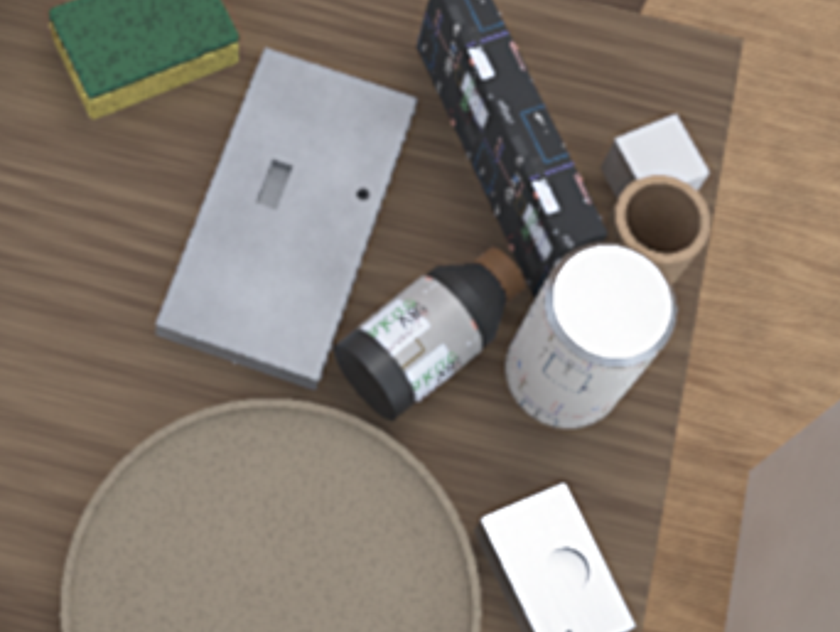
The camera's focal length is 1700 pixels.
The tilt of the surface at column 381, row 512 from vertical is 88 deg.
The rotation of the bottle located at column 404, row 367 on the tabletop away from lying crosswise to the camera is 41 deg.
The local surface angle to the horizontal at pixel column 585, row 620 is 1 deg.
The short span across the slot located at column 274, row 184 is 1.3 centimeters.
